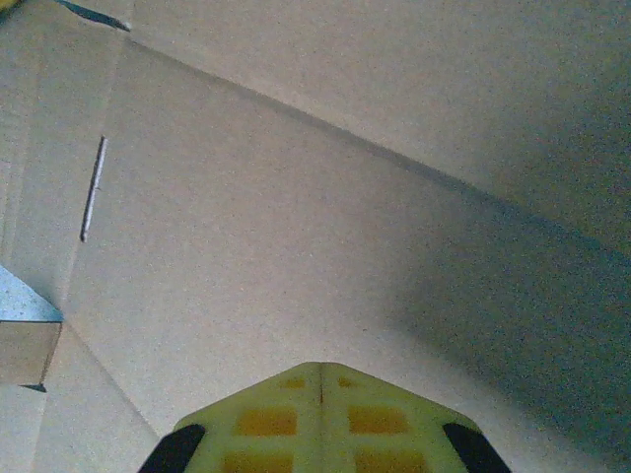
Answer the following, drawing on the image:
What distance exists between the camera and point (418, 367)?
108mm

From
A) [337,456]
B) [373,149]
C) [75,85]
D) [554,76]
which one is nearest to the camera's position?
[337,456]

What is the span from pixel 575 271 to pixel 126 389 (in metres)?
0.196

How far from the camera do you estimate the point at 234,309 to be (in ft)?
0.481

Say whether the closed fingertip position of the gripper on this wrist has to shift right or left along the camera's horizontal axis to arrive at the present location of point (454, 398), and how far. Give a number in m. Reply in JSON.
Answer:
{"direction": "right", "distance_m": 0.035}

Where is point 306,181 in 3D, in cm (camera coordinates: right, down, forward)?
(-0.4, -1.9, 12.6)

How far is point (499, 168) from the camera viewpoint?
0.311ft

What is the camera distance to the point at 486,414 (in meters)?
0.099

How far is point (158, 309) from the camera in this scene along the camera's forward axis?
0.566 feet

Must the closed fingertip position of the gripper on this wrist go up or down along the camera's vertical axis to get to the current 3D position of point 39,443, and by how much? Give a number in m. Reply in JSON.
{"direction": "down", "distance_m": 0.097}

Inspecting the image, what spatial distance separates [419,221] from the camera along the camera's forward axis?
4.18 inches

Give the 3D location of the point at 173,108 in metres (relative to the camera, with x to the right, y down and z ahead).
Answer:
(-0.060, -0.055, 0.161)

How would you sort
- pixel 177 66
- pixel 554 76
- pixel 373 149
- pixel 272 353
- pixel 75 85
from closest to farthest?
pixel 554 76
pixel 373 149
pixel 272 353
pixel 177 66
pixel 75 85

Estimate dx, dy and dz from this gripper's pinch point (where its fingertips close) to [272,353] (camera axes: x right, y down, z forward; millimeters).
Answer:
(-17, 5, 44)

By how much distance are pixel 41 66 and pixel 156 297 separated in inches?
6.48

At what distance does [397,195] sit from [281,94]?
55mm

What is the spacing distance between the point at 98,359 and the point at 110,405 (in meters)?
0.025

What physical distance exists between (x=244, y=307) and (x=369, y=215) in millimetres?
61

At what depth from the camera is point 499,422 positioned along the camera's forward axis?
0.097 meters

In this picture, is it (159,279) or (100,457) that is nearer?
(159,279)

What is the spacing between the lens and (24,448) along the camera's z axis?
0.859 feet

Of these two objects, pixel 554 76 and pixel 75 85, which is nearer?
pixel 554 76

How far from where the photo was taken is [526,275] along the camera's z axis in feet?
0.303

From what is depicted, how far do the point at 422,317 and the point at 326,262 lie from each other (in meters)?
0.034

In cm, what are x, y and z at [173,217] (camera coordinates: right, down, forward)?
(-6.1, -1.0, 16.4)

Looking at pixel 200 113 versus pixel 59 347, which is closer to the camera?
pixel 200 113

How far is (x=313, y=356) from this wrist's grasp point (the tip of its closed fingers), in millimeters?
35
